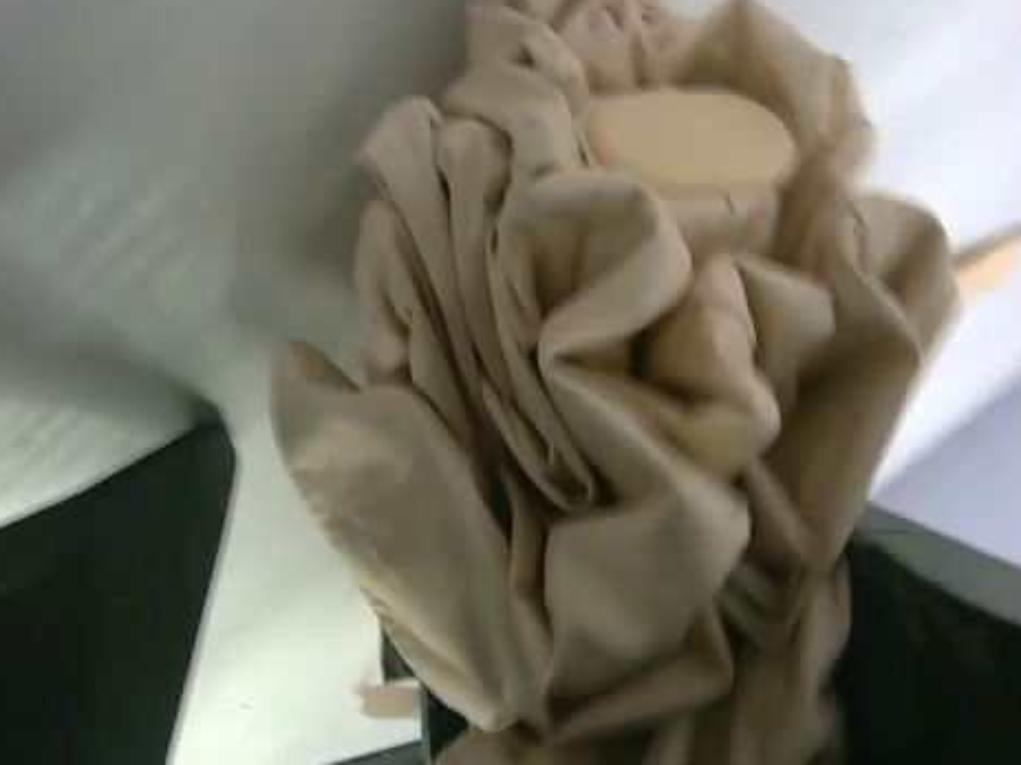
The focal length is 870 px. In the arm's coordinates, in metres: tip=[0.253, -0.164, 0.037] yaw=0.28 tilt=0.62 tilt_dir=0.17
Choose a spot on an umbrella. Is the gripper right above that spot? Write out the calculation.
Umbrella: pixel (625, 386)
Where the gripper would land: (372, 348)
Gap right in the picture ~ -0.002 m
Gap up in the picture ~ 0.060 m (as if seen from straight overhead; perspective puts the point's pixel below the landing spot)
Picture right, in the arm's axes = (cos(yaw), sin(yaw)) = (cos(0.28), sin(0.28)) = (0.961, 0.276)
Picture up, in the arm's axes = (-sin(yaw), cos(yaw)) = (-0.276, 0.961)
Move = gap right * picture right + gap up * picture up = -0.002 * (0.961, 0.276) + 0.060 * (-0.276, 0.961) = (-0.018, 0.057) m
New position = tip + move = (0.253, -0.164) + (-0.018, 0.057) = (0.235, -0.107) m
Distance to move = sqrt((-0.018)**2 + 0.057**2) = 0.060 m
Lined up (within 0.02 m)? 0.060 >= 0.02, so no
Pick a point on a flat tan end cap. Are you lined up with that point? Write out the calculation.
Flat tan end cap: pixel (693, 139)
Where the gripper would land: (372, 348)
Gap right in the picture ~ 0.023 m
Gap up in the picture ~ 0.067 m
Picture right, in the arm's axes = (cos(yaw), sin(yaw)) = (cos(0.28), sin(0.28)) = (0.961, 0.276)
Picture up, in the arm's axes = (-sin(yaw), cos(yaw)) = (-0.276, 0.961)
Move = gap right * picture right + gap up * picture up = 0.023 * (0.961, 0.276) + 0.067 * (-0.276, 0.961) = (0.004, 0.071) m
New position = tip + move = (0.253, -0.164) + (0.004, 0.071) = (0.257, -0.093) m
Distance to move = sqrt(0.004**2 + 0.071**2) = 0.071 m
Lined up (within 0.02 m)? 0.071 >= 0.02, so no
